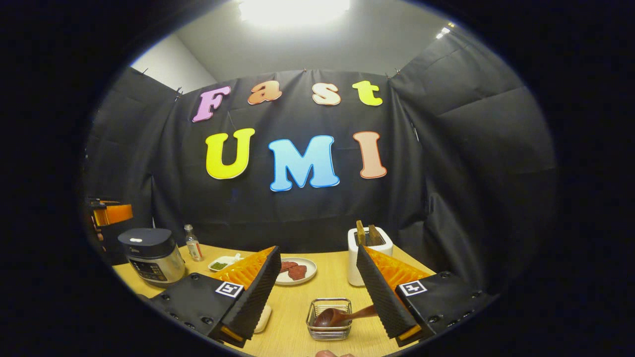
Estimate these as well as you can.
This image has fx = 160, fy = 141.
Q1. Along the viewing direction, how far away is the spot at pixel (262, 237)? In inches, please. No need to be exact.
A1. around 29in

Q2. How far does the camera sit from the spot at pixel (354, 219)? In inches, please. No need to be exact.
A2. around 30in

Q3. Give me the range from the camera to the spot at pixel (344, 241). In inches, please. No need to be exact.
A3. around 30in

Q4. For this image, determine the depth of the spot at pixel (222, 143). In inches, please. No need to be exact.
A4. around 30in

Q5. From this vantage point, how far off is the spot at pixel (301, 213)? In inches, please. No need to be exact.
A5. around 30in

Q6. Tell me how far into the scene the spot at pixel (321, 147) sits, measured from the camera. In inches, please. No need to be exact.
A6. around 32in

